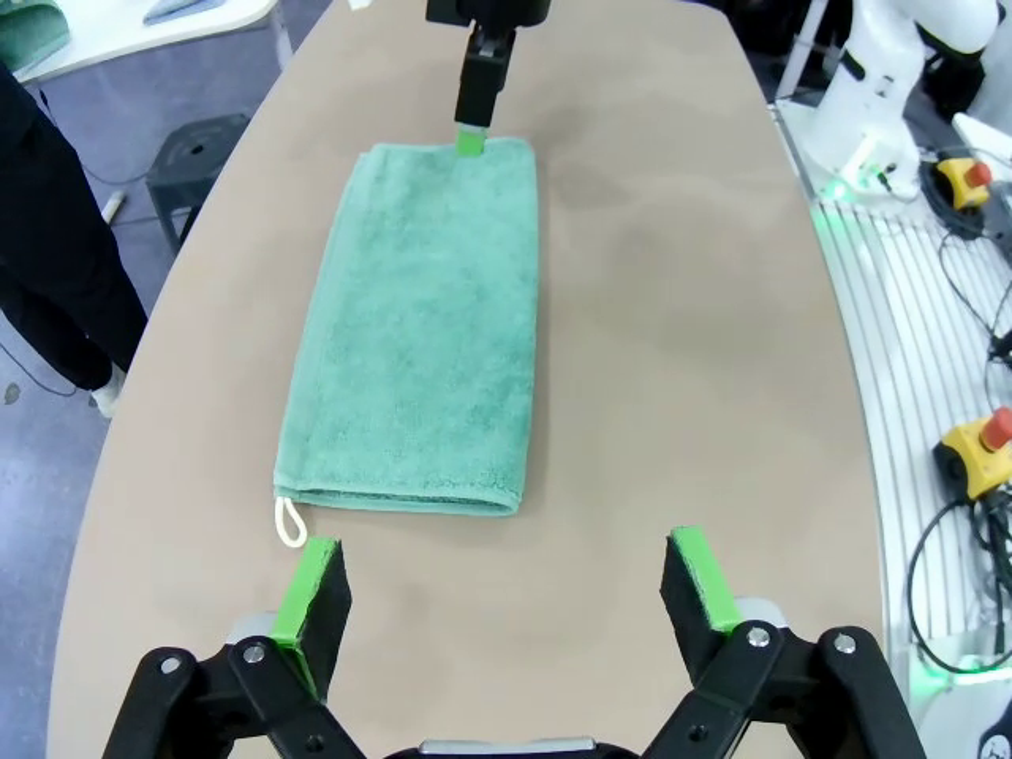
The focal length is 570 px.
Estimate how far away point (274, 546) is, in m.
0.350
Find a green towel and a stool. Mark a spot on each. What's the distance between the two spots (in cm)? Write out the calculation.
Green towel: pixel (413, 394), depth ≈ 39.8 cm
Stool: pixel (192, 157), depth ≈ 123.5 cm
Offset across the image ≈ 94.4 cm
Depth offset = 123.5 − 39.8 = 83.7 cm
Distance = √(offset across the image² + depth offset²) = √(94.4² + 83.7²) = 126.2 cm
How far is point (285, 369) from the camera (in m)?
0.411
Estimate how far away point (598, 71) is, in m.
0.594
